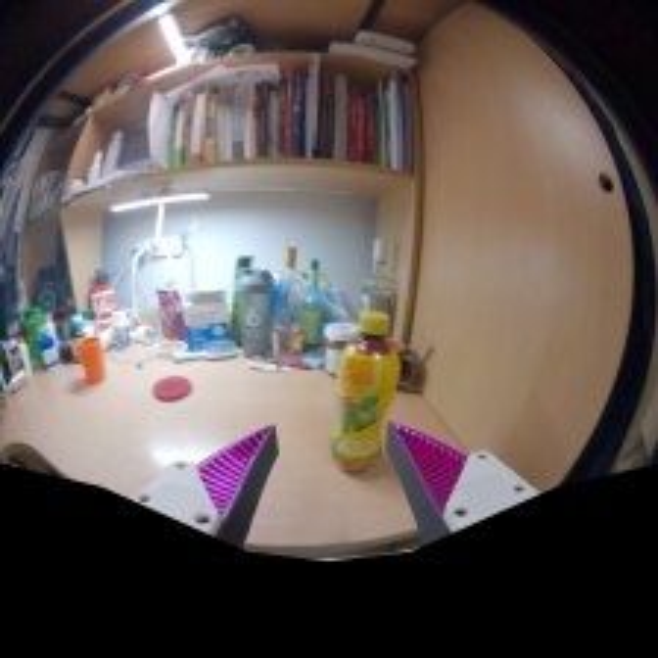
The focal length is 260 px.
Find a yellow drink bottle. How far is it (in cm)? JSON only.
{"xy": [368, 371], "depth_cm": 25.5}
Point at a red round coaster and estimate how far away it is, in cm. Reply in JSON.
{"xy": [168, 389], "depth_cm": 42.9}
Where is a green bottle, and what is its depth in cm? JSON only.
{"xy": [312, 309], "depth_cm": 66.0}
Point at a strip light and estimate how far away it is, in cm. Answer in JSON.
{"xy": [192, 195], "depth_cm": 49.0}
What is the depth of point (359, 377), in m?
0.26
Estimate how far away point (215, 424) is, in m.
0.37
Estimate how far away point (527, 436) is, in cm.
22.6
